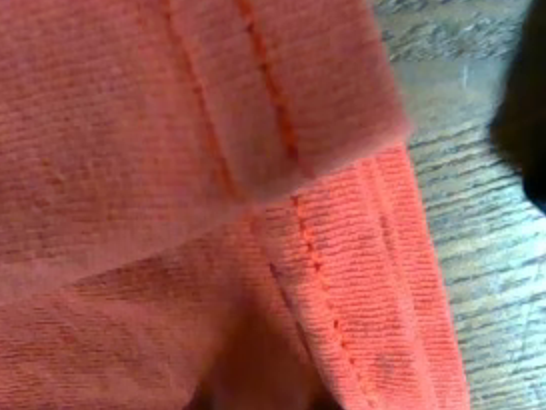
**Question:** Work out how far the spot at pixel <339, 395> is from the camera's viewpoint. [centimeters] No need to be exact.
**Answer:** 9 cm.

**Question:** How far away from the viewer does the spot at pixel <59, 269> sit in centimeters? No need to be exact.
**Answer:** 8 cm.

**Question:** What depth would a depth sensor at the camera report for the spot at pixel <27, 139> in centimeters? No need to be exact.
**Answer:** 7 cm.

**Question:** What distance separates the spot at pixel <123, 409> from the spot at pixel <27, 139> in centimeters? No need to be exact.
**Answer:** 4 cm.

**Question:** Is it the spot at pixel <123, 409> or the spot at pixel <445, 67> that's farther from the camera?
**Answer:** The spot at pixel <123, 409>.

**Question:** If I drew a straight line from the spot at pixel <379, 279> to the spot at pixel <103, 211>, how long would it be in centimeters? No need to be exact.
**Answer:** 4 cm.

